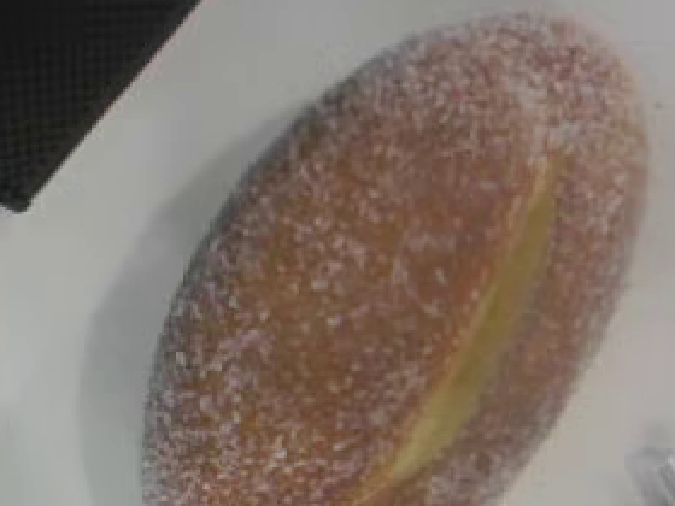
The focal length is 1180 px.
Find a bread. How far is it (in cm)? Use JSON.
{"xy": [389, 312], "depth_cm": 16.5}
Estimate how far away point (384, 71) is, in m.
0.17
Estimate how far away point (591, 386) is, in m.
0.22
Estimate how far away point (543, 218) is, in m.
0.17
